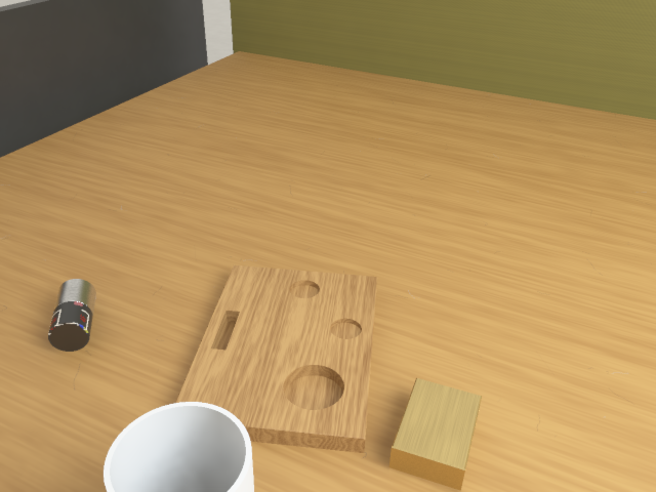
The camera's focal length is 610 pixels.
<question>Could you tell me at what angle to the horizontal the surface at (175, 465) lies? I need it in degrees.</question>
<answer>88°</answer>
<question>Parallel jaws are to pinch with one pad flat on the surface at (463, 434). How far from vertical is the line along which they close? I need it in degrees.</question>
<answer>0°</answer>
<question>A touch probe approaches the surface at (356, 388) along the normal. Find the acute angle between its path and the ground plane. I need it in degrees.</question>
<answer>90°</answer>
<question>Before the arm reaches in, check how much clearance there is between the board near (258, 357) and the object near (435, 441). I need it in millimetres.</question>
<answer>16 mm</answer>
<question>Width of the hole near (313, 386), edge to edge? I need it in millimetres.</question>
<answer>38 mm</answer>
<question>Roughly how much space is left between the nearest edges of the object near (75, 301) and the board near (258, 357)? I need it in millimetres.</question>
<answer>76 mm</answer>
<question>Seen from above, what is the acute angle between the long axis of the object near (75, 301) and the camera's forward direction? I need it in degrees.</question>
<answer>13°</answer>
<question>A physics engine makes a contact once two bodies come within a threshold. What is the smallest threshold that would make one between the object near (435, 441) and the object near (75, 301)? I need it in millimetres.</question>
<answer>216 mm</answer>
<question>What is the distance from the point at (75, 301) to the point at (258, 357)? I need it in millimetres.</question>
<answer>136 mm</answer>
